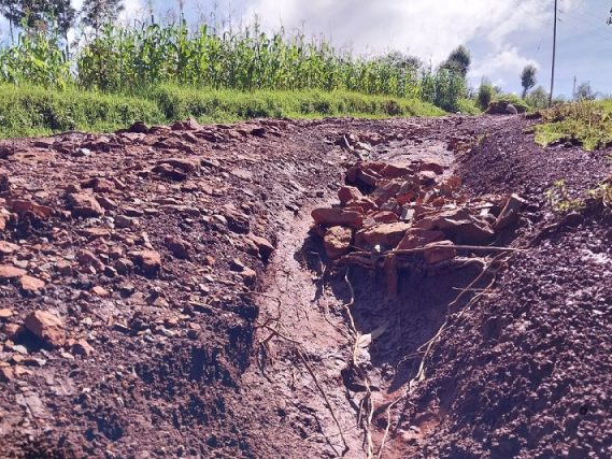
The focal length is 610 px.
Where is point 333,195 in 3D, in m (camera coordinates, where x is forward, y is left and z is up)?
(5.72, -0.26, 0.32)

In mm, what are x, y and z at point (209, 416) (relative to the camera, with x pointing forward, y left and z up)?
(2827, 446, -861)

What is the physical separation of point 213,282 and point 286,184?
1993 mm

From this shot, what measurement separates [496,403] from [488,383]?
0.14 metres

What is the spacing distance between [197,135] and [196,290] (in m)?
2.53

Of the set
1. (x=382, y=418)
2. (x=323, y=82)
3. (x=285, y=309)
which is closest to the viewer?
(x=382, y=418)

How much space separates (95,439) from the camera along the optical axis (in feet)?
7.98

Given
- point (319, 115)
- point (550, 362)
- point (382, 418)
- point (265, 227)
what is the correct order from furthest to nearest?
1. point (319, 115)
2. point (265, 227)
3. point (382, 418)
4. point (550, 362)

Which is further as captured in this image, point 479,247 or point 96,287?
point 479,247

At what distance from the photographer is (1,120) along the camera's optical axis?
20.7ft

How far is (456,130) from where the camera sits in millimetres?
8028

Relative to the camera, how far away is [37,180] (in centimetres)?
389

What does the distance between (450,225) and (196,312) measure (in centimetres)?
169

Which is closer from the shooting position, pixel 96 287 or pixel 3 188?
pixel 96 287

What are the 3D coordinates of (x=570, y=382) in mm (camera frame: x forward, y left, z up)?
(2567, -1102, -636)

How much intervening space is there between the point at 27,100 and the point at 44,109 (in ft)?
0.65

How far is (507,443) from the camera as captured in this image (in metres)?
2.57

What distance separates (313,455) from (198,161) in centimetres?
258

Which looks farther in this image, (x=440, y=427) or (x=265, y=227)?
(x=265, y=227)

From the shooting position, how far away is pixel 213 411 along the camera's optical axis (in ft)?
9.40

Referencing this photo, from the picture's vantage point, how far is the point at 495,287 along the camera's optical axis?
350 centimetres

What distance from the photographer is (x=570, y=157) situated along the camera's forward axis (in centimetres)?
452

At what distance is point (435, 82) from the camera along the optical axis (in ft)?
63.6
